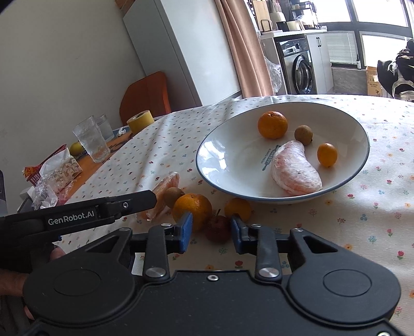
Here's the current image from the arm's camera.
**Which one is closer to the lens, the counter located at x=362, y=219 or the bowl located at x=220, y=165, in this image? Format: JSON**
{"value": "counter"}

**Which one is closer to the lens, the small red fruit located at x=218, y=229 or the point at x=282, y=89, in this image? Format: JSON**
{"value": "small red fruit located at x=218, y=229"}

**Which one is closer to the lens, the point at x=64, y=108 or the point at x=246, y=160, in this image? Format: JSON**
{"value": "point at x=246, y=160"}

